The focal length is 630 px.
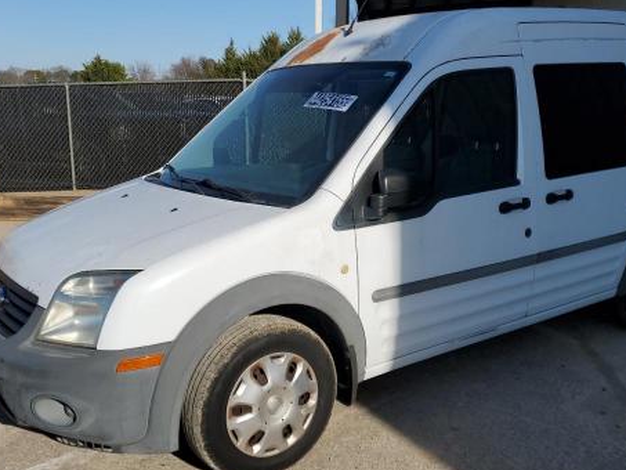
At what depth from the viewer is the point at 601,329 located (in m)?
4.47

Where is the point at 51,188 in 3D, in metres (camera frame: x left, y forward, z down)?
(4.58, 11.53, -0.81)

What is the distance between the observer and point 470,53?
322 centimetres

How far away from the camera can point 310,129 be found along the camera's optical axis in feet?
10.8

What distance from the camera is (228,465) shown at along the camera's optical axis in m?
2.73

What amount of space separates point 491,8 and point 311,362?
219cm

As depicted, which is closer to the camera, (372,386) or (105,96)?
(372,386)

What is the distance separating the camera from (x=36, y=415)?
260cm

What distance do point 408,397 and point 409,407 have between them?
116 mm

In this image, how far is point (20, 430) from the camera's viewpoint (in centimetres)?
339

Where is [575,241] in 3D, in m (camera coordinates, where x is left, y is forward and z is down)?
(-1.56, 3.66, 0.04)

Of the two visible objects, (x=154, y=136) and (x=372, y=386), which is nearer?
(x=372, y=386)

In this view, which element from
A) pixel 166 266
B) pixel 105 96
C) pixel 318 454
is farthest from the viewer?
pixel 105 96

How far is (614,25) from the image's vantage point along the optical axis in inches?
153

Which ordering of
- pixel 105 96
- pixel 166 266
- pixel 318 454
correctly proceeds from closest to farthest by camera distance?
pixel 166 266 → pixel 318 454 → pixel 105 96

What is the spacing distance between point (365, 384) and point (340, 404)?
298mm

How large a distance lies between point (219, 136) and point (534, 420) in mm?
2373

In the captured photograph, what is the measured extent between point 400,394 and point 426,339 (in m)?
0.55

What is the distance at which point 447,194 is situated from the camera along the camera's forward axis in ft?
10.2

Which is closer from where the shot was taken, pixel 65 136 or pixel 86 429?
pixel 86 429

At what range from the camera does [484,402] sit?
3.48 meters

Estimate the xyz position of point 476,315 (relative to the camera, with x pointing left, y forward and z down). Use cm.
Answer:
(-88, 337, 44)

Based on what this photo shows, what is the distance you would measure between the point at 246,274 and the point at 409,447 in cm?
124
